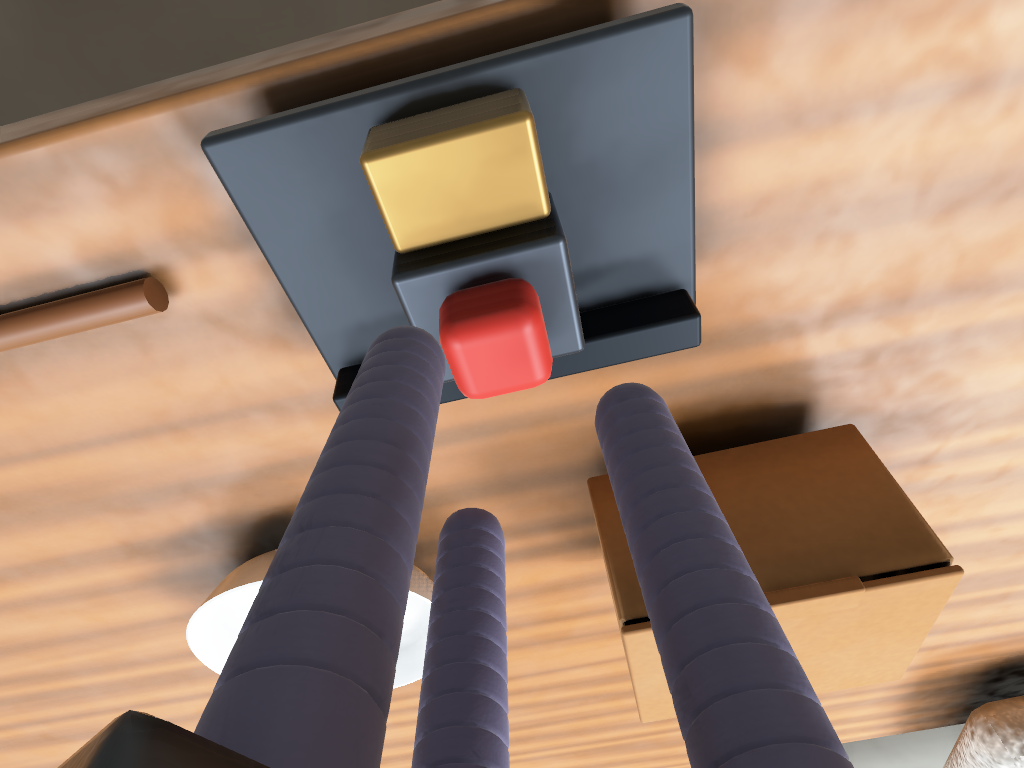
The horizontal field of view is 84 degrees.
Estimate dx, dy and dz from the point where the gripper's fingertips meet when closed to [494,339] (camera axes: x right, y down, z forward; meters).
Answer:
(-0.003, -0.024, 0.035)

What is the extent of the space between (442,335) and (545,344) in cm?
3.3

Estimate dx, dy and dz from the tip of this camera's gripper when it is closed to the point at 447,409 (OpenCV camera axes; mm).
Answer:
(-35, 4, 188)

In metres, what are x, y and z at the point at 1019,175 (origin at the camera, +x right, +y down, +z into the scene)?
(0.232, -0.095, 0.261)

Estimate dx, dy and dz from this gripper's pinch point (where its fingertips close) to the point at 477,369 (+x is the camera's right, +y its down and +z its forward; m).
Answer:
(-0.009, -0.015, 0.041)

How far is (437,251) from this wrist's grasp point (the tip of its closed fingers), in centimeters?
8.1

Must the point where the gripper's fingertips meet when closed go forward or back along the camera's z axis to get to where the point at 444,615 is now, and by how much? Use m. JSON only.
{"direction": "back", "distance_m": 0.023}

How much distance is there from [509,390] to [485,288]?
1.35 inches

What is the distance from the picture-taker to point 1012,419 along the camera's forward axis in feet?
1.24

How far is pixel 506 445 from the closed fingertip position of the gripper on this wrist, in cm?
21.4

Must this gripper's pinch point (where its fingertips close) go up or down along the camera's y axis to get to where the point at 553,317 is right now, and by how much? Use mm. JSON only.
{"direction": "up", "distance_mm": 34}

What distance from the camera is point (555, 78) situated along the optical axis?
189 millimetres

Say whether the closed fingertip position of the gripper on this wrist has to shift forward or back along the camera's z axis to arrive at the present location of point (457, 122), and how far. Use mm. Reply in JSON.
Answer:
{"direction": "forward", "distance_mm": 34}

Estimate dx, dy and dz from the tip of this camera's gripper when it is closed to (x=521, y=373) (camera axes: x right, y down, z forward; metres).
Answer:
(0.005, -0.014, 0.044)

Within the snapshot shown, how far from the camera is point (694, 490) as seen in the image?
96 mm

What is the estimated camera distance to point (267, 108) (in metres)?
0.22

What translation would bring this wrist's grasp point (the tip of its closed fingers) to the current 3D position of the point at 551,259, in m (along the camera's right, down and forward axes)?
(0.015, -0.052, 0.047)

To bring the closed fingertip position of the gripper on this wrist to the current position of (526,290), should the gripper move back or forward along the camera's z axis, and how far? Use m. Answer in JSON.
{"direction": "forward", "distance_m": 0.042}

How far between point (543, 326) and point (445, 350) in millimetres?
32

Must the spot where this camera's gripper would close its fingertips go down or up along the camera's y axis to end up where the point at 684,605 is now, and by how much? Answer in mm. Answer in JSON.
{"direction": "down", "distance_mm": 19}
